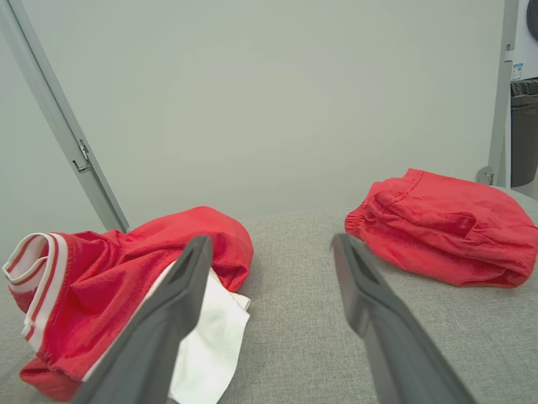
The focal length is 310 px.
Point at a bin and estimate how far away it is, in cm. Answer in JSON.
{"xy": [530, 129], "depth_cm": 91.4}
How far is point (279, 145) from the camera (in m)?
0.71
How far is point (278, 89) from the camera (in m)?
0.65
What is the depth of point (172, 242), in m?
0.27
